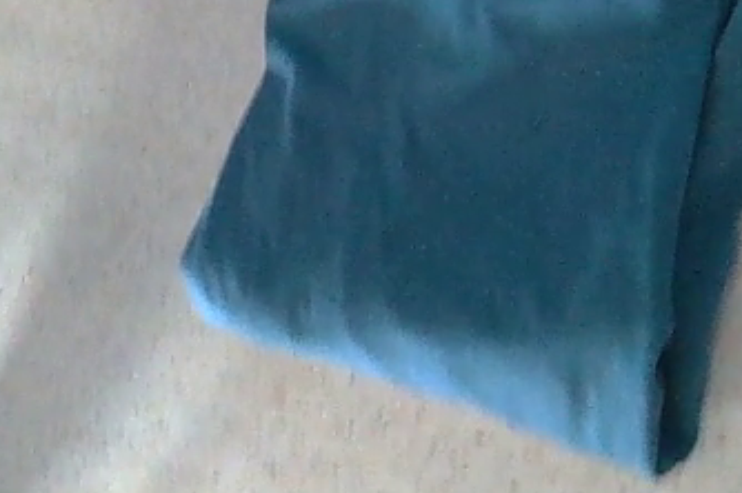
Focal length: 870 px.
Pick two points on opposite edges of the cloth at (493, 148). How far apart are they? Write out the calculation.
True size ≈ 22.3 cm
Edge pixels: (265, 75), (739, 228)
Size in the image = √((739 − 265)² + (228 − 75)²) = 498 px
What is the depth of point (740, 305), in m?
0.32
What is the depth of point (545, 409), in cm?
31.2
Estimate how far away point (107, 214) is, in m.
0.53
